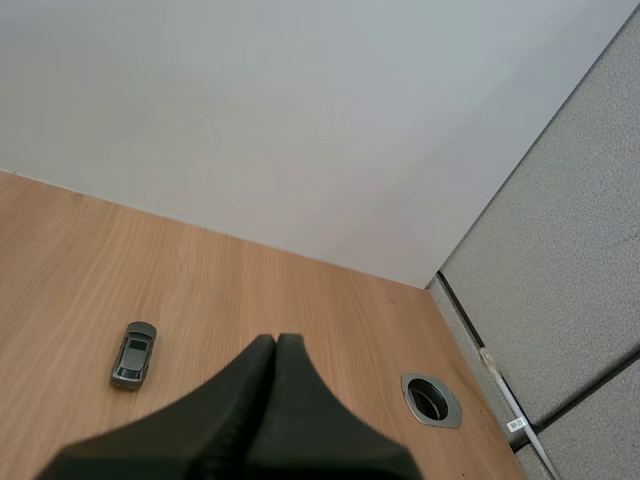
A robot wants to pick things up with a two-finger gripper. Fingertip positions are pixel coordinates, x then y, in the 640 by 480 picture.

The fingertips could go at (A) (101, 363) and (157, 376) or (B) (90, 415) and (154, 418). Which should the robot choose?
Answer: A

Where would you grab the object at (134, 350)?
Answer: [[105, 351], [162, 361]]

